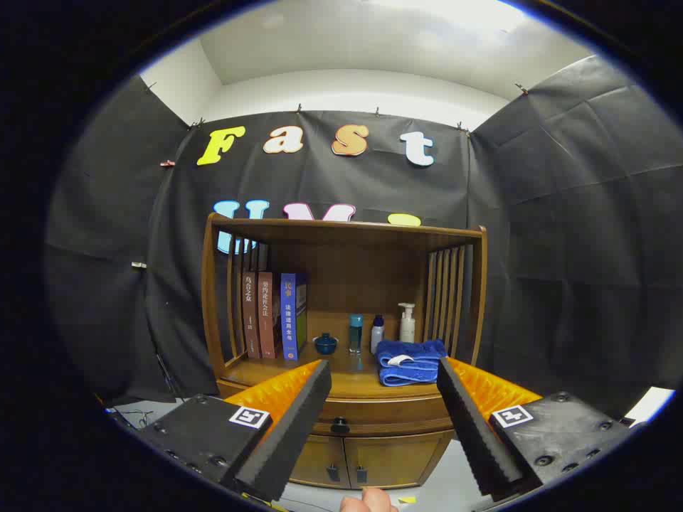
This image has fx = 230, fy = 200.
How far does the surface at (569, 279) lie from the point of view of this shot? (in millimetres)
491 mm
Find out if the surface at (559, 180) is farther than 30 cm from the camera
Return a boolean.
true
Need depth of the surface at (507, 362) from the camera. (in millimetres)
709 mm
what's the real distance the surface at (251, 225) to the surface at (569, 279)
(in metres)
0.934 m
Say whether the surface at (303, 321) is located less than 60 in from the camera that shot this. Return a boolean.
true
